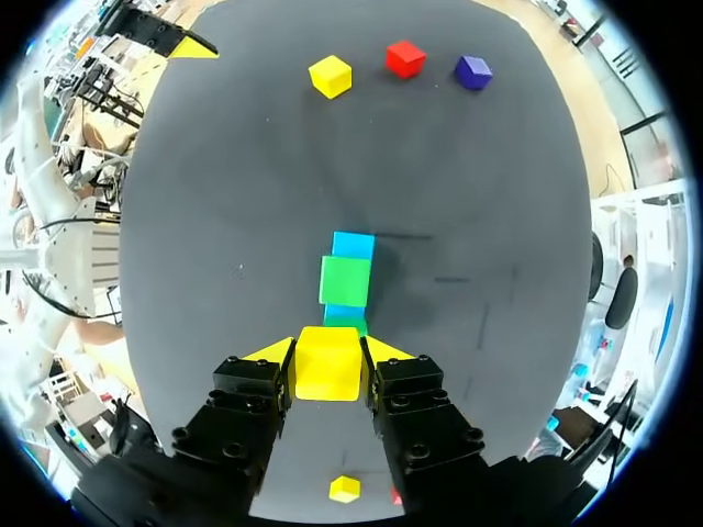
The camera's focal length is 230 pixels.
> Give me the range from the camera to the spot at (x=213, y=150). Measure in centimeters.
20.7
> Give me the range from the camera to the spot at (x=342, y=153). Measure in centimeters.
19.7
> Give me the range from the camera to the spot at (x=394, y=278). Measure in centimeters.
19.7
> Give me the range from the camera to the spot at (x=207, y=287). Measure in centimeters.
21.0
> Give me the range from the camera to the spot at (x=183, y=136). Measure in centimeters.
21.0
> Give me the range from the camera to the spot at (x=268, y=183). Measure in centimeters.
20.3
